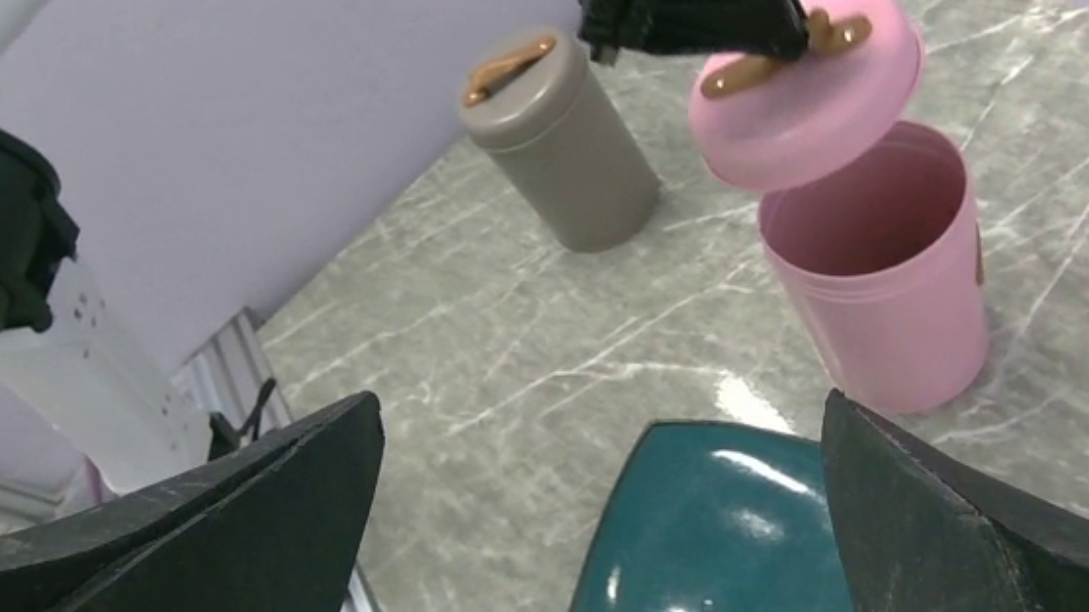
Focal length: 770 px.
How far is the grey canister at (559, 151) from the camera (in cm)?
61.9
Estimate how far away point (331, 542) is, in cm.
12.5
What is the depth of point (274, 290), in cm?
86.5
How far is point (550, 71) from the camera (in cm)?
54.8
